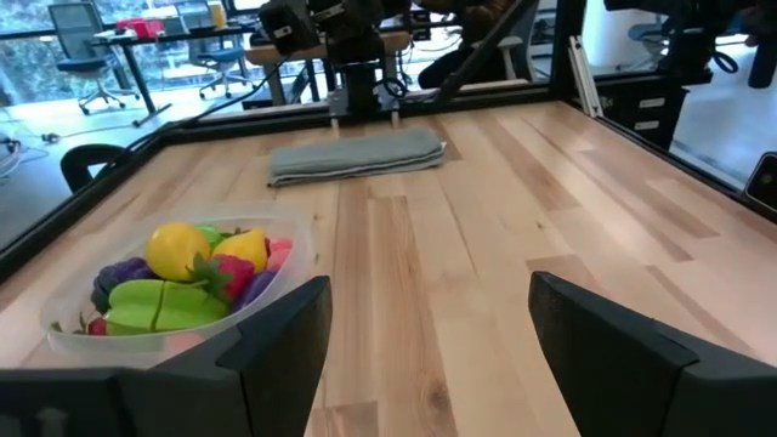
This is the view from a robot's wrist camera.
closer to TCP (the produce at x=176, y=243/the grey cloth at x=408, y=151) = the produce
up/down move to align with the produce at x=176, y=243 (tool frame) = 2.2 inches down
